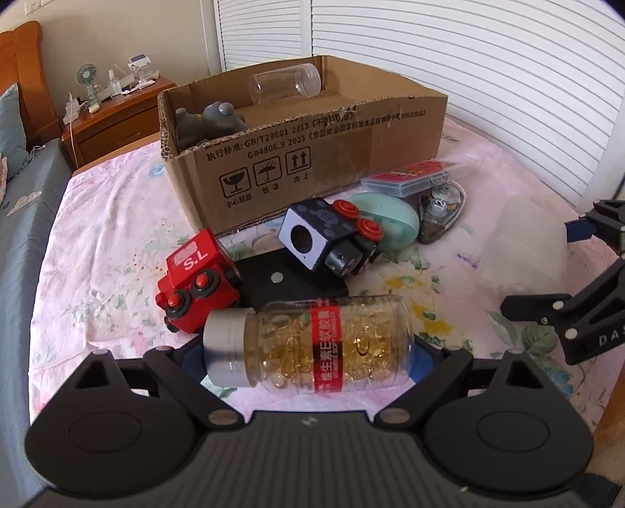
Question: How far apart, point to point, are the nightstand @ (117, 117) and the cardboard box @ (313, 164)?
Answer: Somewhere around 99.5 cm.

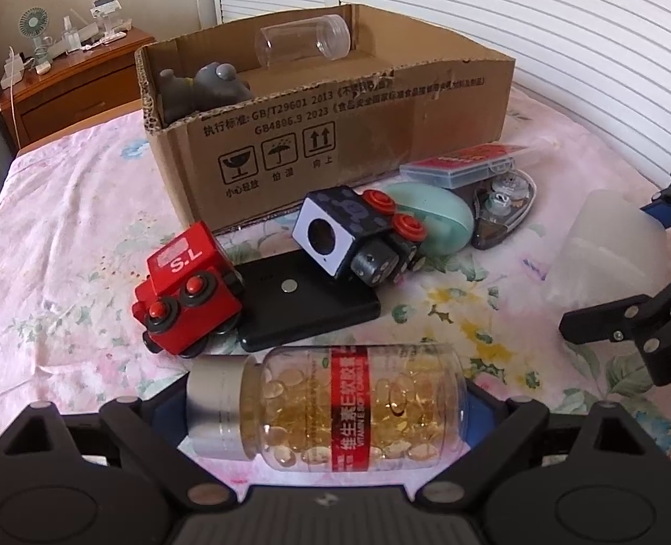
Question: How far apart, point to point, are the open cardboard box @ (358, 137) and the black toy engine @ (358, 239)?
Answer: Somewhere around 8.9 cm.

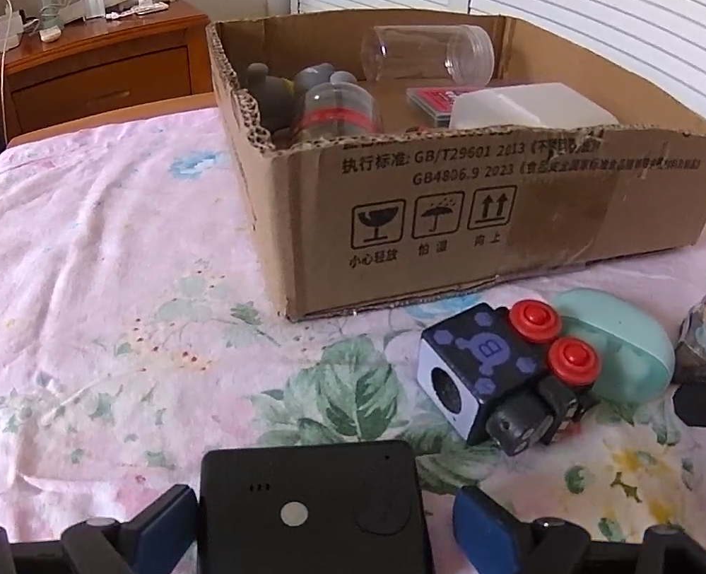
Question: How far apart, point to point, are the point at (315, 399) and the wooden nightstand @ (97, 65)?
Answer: Somewhere around 100.7 cm.

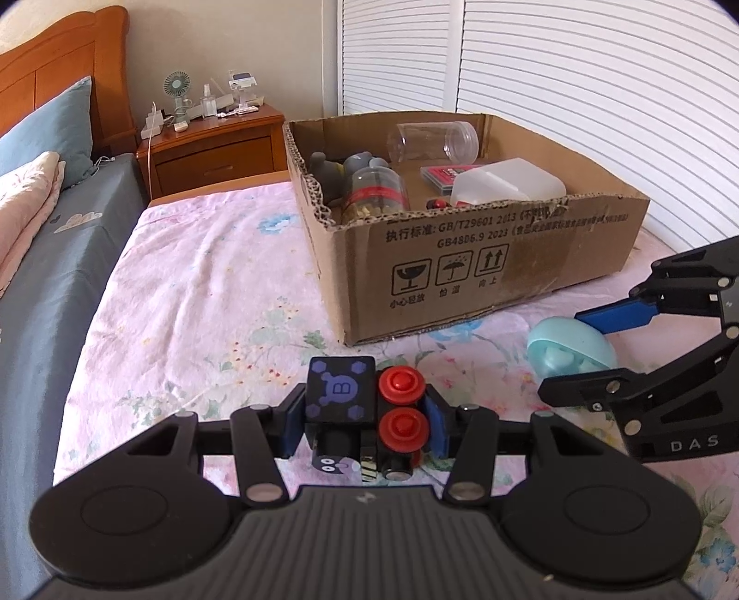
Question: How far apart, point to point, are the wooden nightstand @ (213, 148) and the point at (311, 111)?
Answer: Somewhere around 61.8 cm.

